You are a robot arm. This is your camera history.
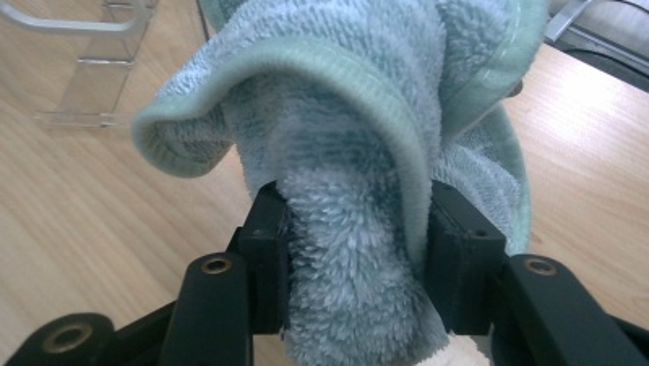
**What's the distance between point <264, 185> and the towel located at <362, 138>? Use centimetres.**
3.2 centimetres

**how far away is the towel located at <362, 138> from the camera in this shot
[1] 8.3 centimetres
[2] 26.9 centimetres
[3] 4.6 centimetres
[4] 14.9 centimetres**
[1]

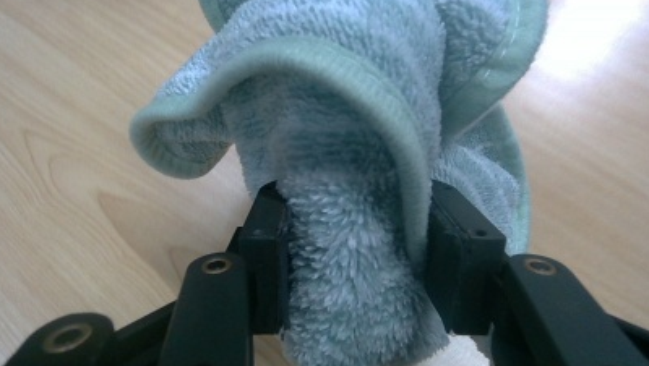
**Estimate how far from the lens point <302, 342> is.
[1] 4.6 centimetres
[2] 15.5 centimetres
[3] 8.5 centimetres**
[3]

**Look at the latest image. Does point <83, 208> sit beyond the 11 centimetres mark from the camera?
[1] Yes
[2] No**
[1]

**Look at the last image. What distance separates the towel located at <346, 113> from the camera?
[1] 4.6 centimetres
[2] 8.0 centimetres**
[2]

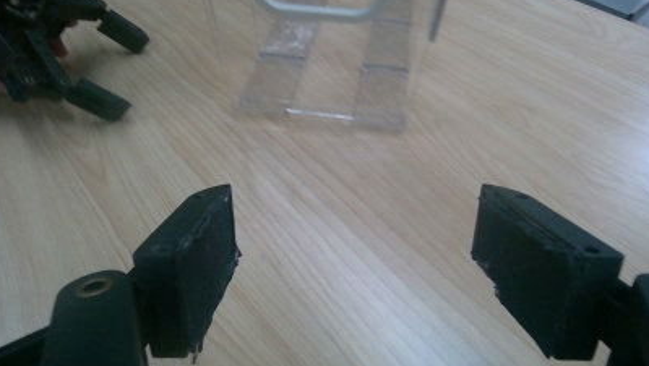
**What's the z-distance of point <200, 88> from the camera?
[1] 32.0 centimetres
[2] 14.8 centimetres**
[1]

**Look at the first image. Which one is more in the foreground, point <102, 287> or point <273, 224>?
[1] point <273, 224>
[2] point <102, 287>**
[1]

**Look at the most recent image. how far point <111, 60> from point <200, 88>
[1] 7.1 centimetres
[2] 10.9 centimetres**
[2]

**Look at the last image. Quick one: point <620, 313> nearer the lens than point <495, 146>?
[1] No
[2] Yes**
[2]

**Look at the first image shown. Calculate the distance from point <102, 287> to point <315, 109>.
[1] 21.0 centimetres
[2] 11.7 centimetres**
[1]

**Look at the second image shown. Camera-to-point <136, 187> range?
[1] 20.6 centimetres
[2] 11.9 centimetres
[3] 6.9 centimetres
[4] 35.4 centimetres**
[1]

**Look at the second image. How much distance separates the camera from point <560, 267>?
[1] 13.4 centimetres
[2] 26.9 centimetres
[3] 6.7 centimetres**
[3]

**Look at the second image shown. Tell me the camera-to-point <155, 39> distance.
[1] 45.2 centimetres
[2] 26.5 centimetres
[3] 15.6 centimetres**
[2]

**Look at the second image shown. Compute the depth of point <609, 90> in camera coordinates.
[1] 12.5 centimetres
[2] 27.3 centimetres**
[2]

